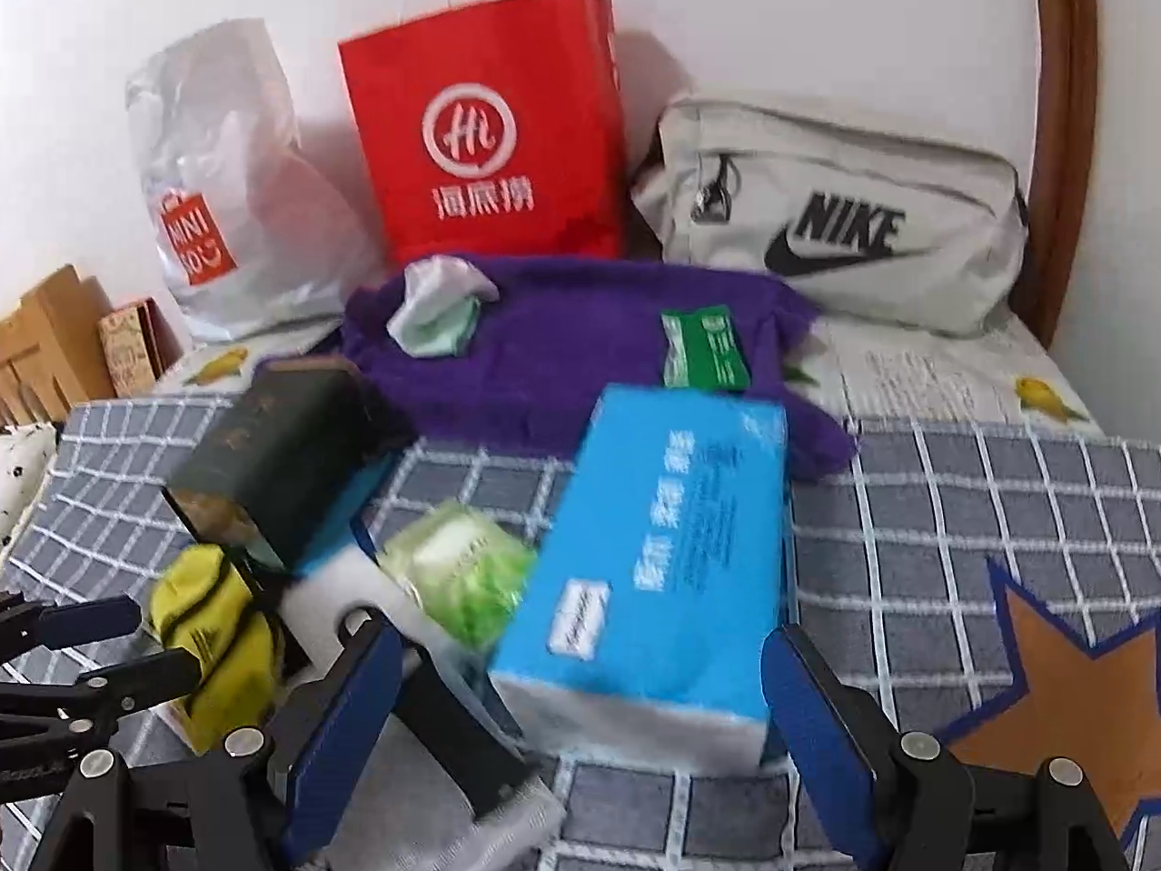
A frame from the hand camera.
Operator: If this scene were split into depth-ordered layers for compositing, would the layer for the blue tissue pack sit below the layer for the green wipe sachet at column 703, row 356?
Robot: no
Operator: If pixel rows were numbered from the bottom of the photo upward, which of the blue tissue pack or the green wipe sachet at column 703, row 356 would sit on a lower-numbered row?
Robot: the blue tissue pack
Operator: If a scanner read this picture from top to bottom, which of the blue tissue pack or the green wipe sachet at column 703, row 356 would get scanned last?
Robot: the blue tissue pack
